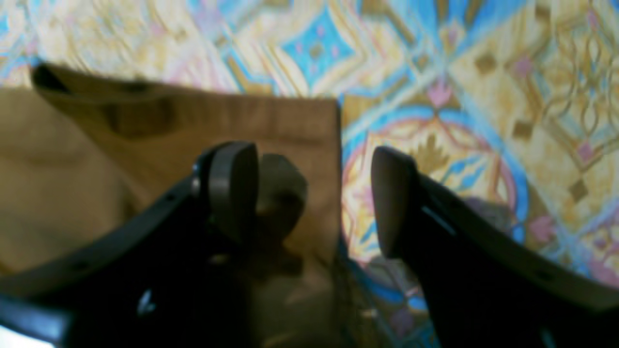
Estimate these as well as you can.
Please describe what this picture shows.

Two dark gripper fingers are close to a piece of brown cloth lying on a colourful surface with an ornate tile-like pattern.

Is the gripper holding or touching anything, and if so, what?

Seemingly brown fabric, at the left finger

Next, the distance between the surface at (297,162) and the spot at (435,73). Answer in m.

0.073 metres

The spot at (193,121) is how far from the surface at (460,67) in m?

0.121 metres

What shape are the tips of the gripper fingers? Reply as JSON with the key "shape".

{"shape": "rounded"}

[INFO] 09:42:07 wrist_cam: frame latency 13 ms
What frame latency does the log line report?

13 ms

